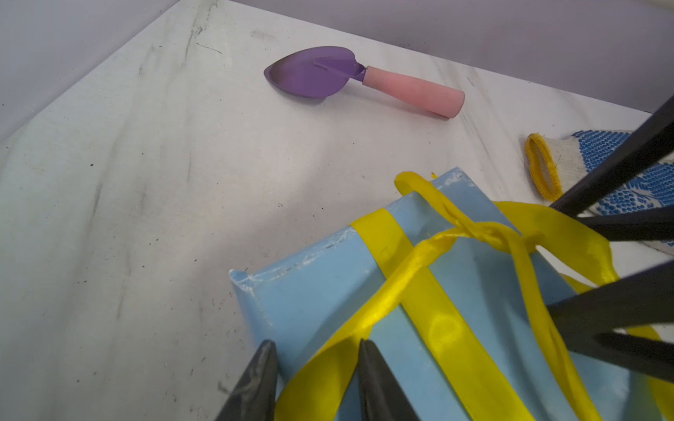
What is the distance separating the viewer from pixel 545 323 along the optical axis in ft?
0.335

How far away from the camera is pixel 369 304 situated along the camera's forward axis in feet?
0.335

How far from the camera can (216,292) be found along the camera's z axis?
0.584 feet

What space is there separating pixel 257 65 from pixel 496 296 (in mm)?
308

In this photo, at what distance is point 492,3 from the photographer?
341mm

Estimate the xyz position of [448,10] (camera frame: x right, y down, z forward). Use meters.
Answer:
(0.149, -0.253, 0.359)

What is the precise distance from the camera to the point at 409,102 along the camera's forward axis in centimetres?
27.4

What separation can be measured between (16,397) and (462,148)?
36.8 centimetres

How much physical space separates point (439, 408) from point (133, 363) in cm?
17.3

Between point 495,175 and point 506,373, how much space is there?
0.650 feet

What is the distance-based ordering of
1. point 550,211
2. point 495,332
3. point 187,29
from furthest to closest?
point 187,29 > point 550,211 > point 495,332

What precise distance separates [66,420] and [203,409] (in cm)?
7.4

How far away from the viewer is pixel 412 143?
0.264 metres

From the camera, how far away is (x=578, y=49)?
0.349 meters

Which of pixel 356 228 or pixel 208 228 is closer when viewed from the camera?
pixel 356 228

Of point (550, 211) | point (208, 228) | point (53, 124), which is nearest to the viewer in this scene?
point (550, 211)

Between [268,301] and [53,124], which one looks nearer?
[268,301]

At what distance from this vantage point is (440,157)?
0.848 ft

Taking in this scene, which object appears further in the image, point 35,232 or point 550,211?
point 35,232

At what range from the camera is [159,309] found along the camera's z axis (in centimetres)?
16.9

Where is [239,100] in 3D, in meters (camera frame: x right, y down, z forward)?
(-0.103, -0.108, 0.267)

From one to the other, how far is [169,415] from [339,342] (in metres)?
0.128

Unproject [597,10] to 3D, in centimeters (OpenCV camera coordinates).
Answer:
(29.8, -21.5, 31.6)
